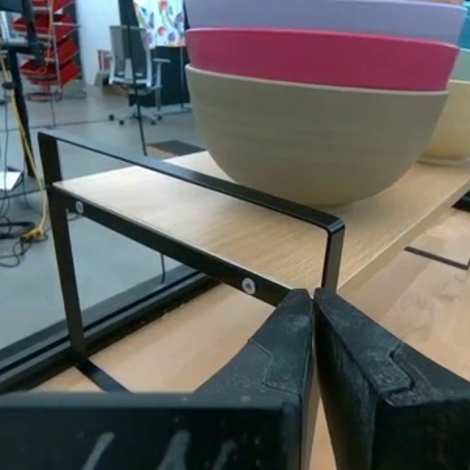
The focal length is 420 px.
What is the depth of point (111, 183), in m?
0.277
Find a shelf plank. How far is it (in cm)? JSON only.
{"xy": [266, 242], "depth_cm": 21.5}
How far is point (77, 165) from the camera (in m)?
3.416
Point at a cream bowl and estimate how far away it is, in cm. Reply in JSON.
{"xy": [313, 142], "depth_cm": 20.0}
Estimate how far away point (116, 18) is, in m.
5.205
